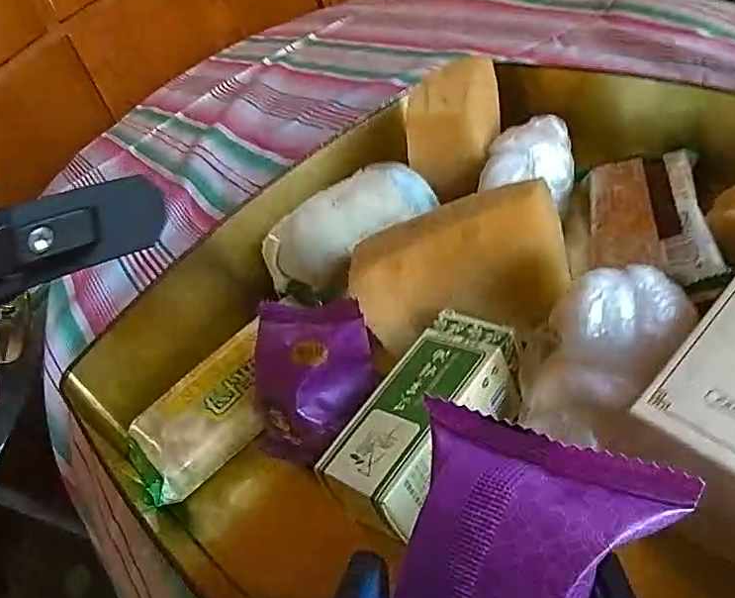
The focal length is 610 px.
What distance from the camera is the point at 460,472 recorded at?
0.110 meters

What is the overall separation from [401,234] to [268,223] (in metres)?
0.094

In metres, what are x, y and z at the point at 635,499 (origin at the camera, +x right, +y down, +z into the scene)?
(0.047, 0.035, 0.095)

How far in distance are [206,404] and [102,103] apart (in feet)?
2.401

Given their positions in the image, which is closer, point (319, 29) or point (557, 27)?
point (557, 27)

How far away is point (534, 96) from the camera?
309 mm

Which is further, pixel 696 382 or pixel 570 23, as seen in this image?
pixel 570 23

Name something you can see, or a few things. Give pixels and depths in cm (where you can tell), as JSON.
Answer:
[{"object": "green-and-white packet", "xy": [416, 408]}, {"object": "larger purple foil packet", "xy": [525, 566], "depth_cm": 9.4}, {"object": "small purple packet", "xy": [313, 378], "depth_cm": 19.9}]

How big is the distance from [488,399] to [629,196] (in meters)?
0.115

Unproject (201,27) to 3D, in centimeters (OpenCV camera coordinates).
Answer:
(-26.5, -41.8, 84.3)

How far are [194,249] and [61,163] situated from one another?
0.665 metres

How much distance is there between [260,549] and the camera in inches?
8.01

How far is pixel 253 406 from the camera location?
22.7cm

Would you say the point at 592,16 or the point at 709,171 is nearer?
the point at 709,171

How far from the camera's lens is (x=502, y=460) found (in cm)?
10.8

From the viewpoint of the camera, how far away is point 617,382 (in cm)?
15.6

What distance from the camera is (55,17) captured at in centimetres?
70.2

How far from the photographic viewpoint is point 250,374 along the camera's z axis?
235 millimetres
